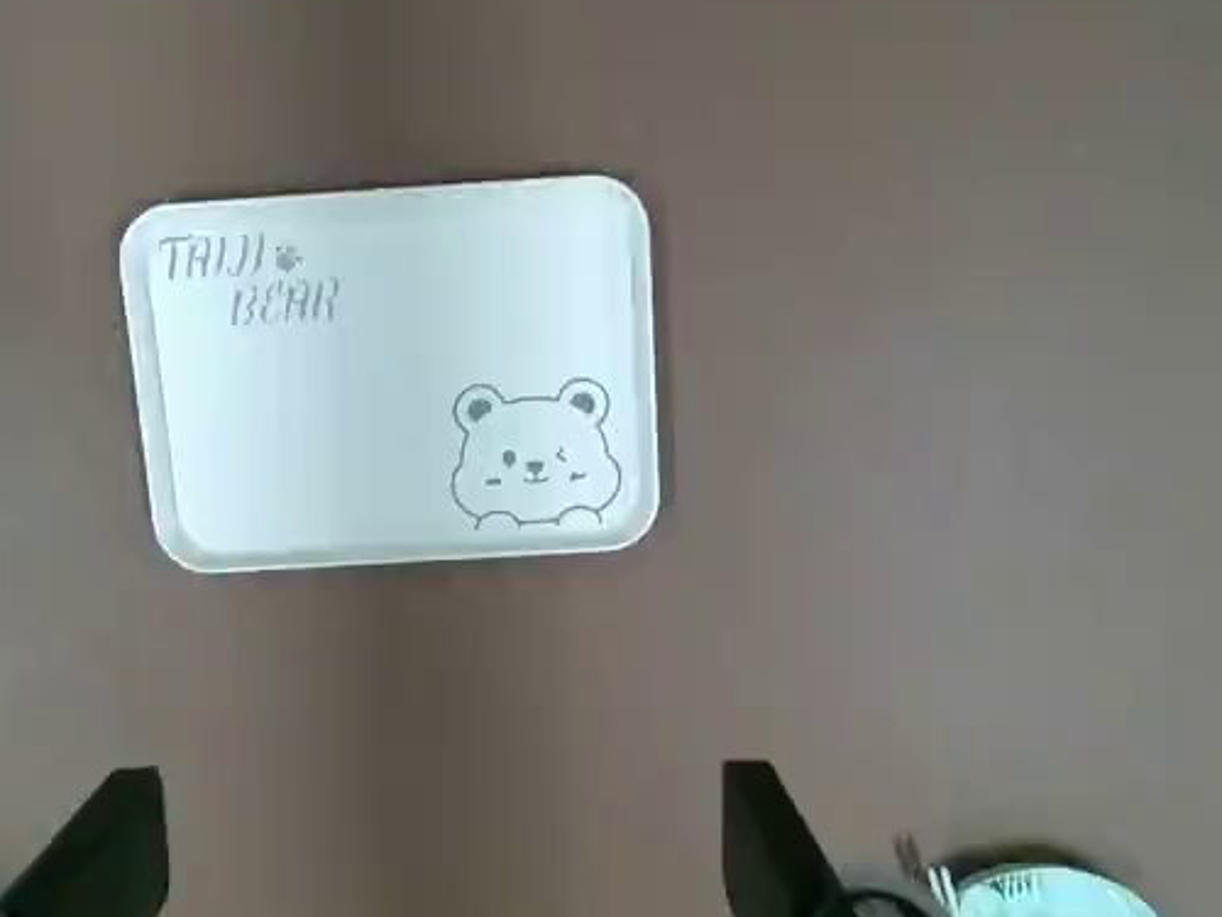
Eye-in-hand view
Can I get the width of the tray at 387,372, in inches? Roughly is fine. 12
